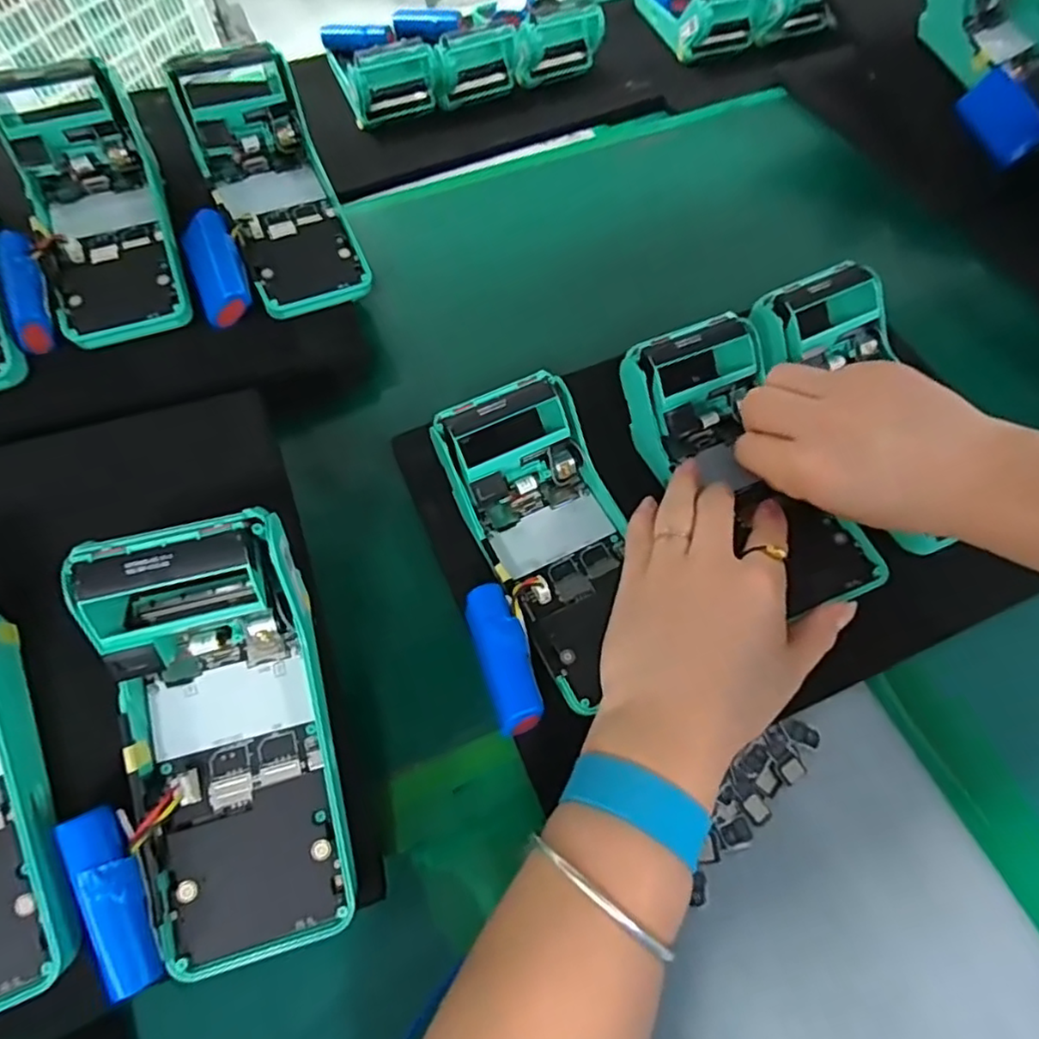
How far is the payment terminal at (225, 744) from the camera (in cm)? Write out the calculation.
Edge pixels: (168, 529), (282, 952)
Real size: about 18.0 cm
Size in the image = sqrt((282 - 168)^2 + (952 - 529)^2) = 438 px
Focal length: about 640 px
Depth = focal length * real size / size in the image = 640 * 18.0 / 438 = 26.3 cm
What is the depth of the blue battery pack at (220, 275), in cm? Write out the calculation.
Edge pixels: (197, 211), (235, 323)
Real size: about 7.6 cm
Size in the image = sqrt((235 - 197)^2 + (323 - 211)^2) = 118 px
Depth = focal length * real size / size in the image = 640 * 7.6 / 118 = 41.2 cm
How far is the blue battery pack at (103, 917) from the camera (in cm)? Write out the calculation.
Edge pixels: (84, 813), (143, 990)
Real size: about 6.9 cm
Size in the image = sqrt((143 - 84)^2 + (990 - 813)^2) = 187 px
Depth = focal length * real size / size in the image = 640 * 6.9 / 187 = 23.6 cm
